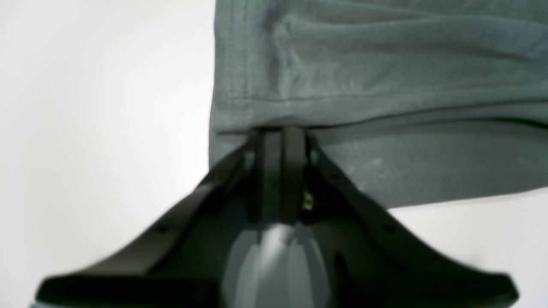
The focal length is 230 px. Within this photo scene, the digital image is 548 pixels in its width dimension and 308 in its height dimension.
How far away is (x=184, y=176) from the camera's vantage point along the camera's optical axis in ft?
0.382

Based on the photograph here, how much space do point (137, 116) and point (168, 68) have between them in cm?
3.0

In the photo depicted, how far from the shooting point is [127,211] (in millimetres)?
114

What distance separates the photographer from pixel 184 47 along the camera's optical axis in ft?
0.410

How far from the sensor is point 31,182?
0.381ft

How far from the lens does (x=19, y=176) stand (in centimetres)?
11.7

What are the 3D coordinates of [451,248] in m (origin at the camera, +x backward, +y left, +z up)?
(-0.120, -0.090, -0.048)

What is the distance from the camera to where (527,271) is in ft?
0.381

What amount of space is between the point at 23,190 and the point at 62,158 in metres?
0.025

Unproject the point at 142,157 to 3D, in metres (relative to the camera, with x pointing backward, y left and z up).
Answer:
(-0.118, 0.069, 0.000)

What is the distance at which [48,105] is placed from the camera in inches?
4.80

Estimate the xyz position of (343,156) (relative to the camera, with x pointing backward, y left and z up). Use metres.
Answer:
(-0.123, -0.034, 0.000)

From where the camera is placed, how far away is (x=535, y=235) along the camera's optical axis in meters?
0.119

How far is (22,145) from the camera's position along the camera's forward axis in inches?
4.69

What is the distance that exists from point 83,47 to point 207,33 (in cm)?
6.9

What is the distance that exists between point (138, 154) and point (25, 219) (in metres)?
0.064

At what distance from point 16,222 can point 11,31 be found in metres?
0.108

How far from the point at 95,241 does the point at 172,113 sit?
0.073 m
